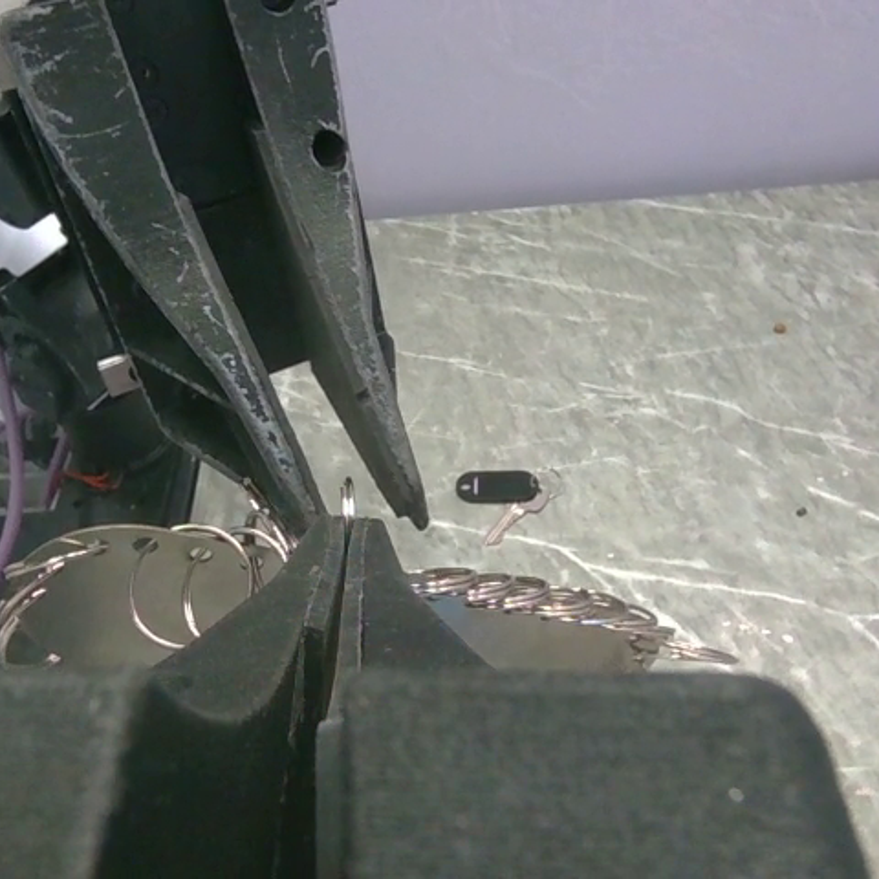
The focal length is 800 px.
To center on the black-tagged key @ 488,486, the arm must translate right.
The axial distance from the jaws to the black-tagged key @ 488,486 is 8.0 in.
